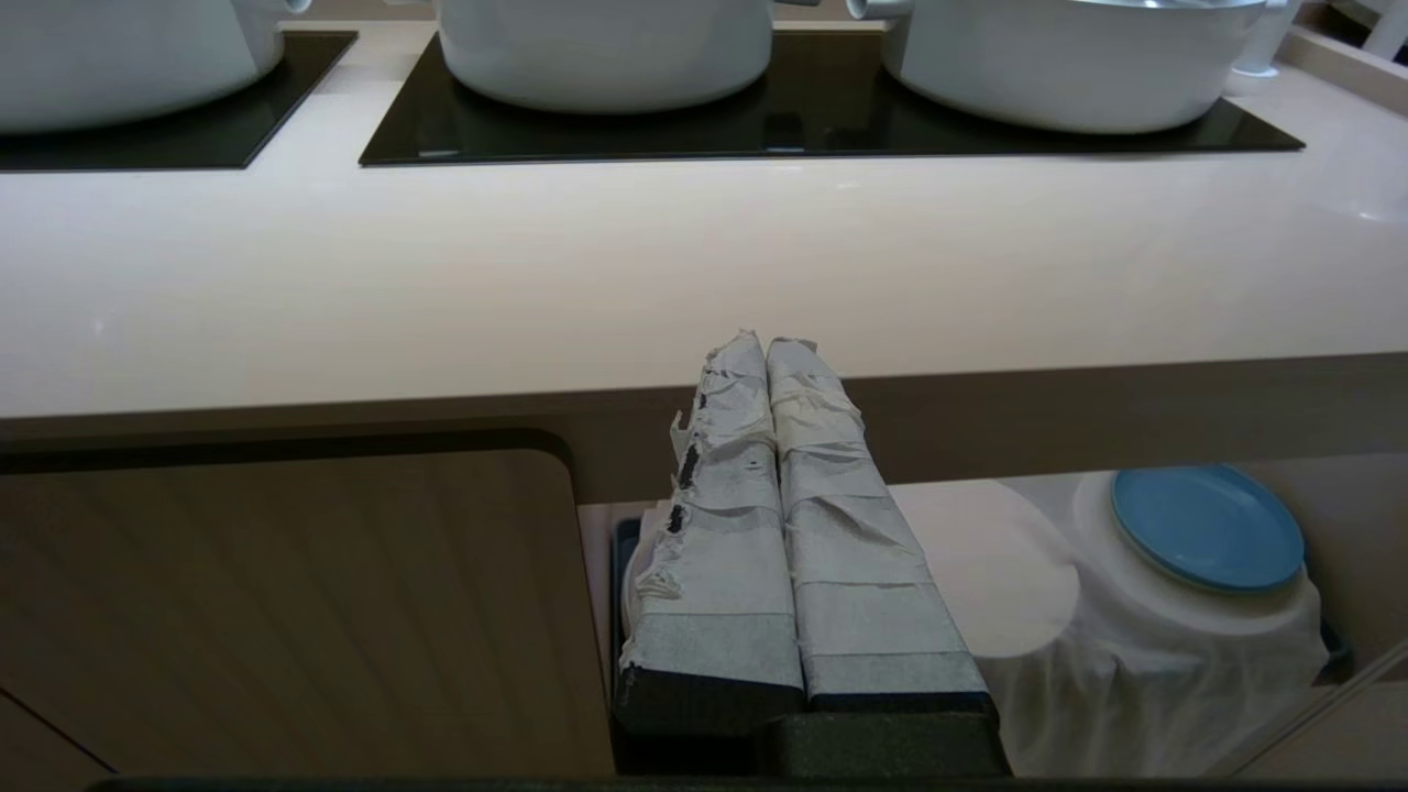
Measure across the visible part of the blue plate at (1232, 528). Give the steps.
Physical size ≈ 19.1 cm
Endpoints: (1127, 534), (1296, 525)
Size in the image = √((1296 - 1127)² + (534 - 525)²) = 169 px
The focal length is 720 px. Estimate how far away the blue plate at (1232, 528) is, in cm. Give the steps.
Depth = focal length · physical size / size in the image = 720 · 19.1 / 169 = 81.4 cm
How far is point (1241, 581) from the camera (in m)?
0.773
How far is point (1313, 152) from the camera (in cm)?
63.5
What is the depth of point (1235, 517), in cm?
84.2
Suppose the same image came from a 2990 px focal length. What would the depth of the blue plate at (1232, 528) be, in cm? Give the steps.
Depth = focal length · physical size / size in the image = 2990 · 19.1 / 169 = 337.9 cm
